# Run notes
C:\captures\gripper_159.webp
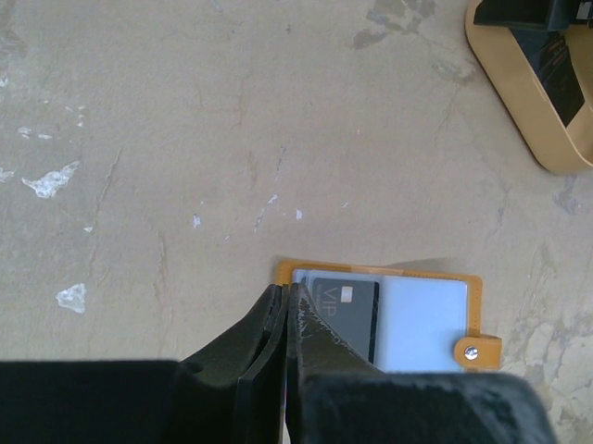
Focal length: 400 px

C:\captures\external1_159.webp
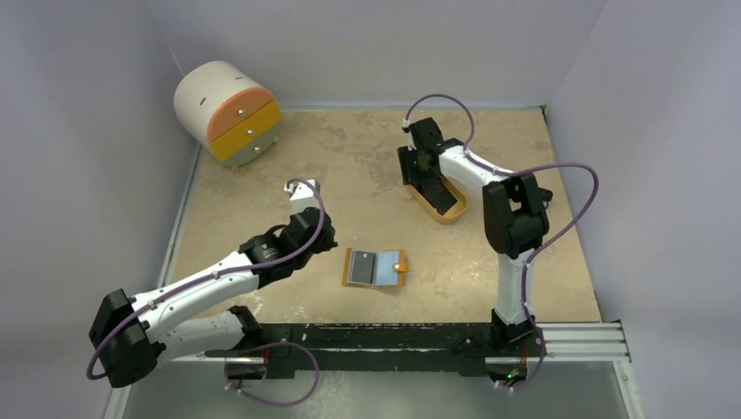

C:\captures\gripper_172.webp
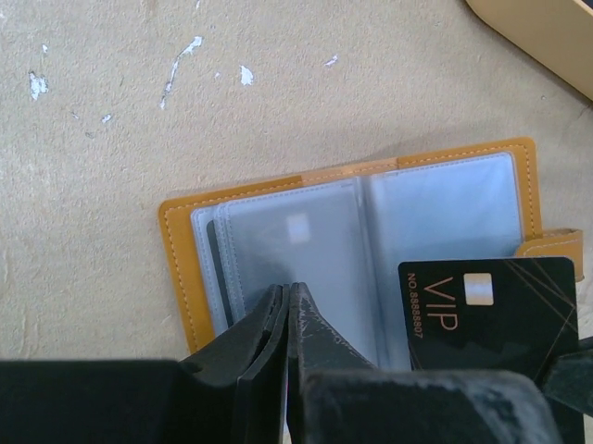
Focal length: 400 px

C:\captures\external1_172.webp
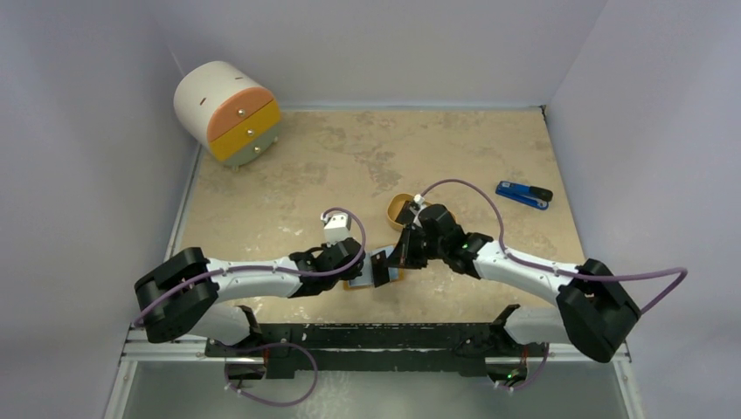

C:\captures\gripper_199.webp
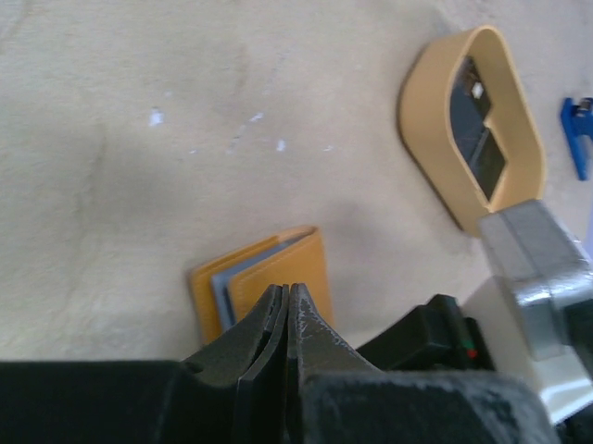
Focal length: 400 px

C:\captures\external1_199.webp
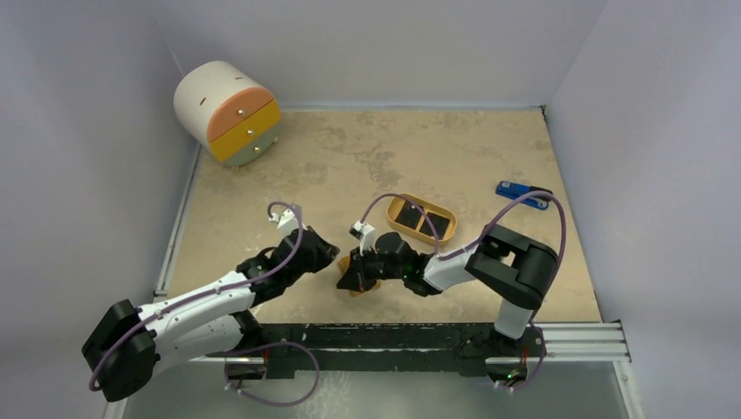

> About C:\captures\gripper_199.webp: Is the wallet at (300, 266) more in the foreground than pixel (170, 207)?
no
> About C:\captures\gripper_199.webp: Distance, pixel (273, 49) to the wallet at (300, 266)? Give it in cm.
12 centimeters
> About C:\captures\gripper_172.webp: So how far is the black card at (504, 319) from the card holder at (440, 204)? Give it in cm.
5 centimeters
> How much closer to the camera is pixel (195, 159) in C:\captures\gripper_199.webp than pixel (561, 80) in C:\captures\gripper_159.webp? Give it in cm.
16 centimeters
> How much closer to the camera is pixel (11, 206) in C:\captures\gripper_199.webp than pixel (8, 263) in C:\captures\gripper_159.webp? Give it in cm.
8 centimeters
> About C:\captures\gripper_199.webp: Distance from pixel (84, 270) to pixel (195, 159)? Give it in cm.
7 centimeters
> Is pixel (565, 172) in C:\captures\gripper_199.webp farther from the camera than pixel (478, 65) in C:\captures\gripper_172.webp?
yes
